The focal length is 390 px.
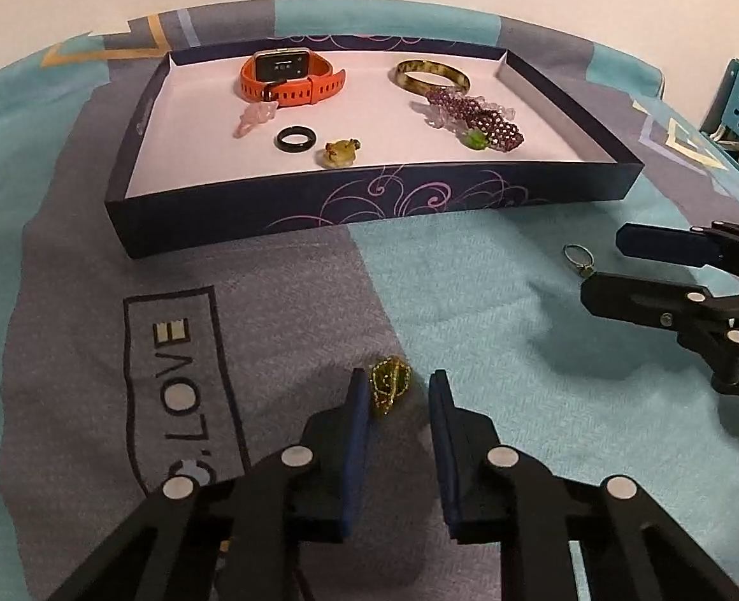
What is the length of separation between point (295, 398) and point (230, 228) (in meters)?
0.08

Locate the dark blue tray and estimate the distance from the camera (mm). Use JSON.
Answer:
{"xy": [369, 199], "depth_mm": 165}

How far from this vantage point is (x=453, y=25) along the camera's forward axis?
1.117ft

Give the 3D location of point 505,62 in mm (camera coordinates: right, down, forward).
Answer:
(124, -222, 300)

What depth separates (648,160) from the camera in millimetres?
269

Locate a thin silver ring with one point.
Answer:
[579, 259]

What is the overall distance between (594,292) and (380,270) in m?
0.09

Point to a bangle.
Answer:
(430, 76)

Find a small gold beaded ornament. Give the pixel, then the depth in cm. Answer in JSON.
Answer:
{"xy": [391, 387], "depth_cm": 12.8}

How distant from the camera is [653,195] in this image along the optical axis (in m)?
0.23

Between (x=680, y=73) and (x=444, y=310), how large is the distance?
0.76m

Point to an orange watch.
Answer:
(292, 78)

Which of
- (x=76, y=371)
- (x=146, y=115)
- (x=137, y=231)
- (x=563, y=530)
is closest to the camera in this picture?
(x=563, y=530)

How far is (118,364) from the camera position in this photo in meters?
0.12

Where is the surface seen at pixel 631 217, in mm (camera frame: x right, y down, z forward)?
(171, -53, 211)

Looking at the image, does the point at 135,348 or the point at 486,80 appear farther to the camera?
the point at 486,80

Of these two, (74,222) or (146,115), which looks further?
(146,115)

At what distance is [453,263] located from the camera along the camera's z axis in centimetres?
16.9

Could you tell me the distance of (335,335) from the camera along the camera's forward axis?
0.465 feet

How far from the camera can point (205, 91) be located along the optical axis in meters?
0.24

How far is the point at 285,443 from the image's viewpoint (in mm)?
117

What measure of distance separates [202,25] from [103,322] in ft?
0.98

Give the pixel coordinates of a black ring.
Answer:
[299, 138]
